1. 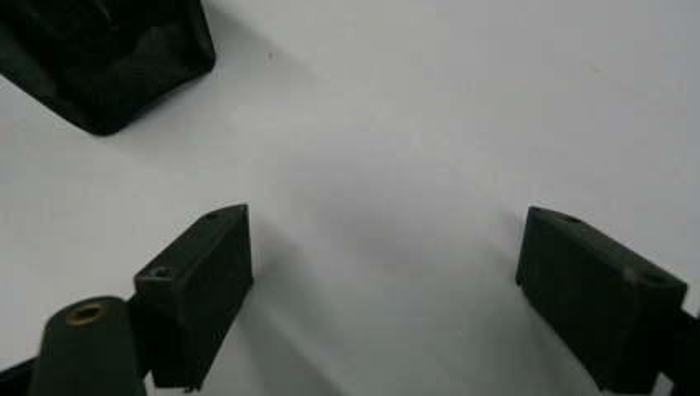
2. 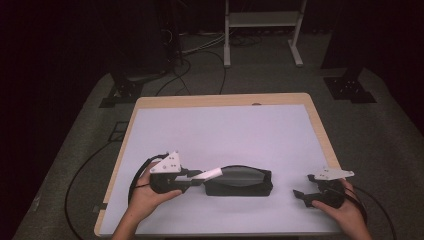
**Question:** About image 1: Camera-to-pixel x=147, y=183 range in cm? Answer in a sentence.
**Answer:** Judging by eye, pixel x=147, y=183 is 12.0 centimetres from the camera.

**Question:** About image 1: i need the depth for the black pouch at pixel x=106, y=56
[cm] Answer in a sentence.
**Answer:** The photo places the black pouch at pixel x=106, y=56 at a depth of 11.3 centimetres.

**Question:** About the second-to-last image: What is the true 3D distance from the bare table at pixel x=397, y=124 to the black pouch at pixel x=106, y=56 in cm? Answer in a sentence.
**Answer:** The actual distance between the bare table at pixel x=397, y=124 and the black pouch at pixel x=106, y=56 is close to 9.8 centimetres.

